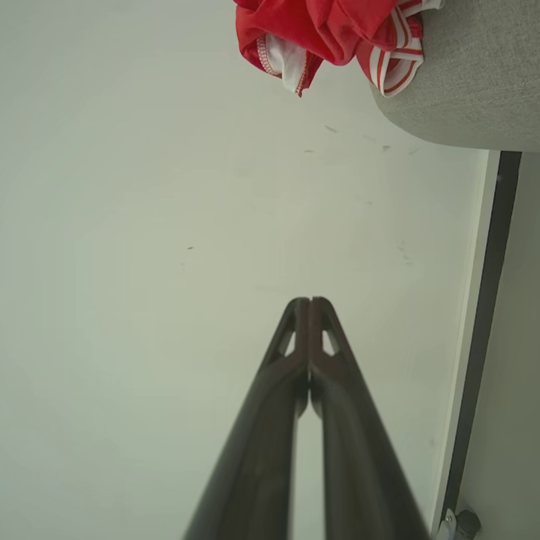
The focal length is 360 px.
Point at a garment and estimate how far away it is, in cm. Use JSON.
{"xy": [295, 32], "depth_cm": 24.0}
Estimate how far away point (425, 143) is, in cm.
60.9
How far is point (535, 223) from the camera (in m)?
0.63
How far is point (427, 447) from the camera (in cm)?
91.9
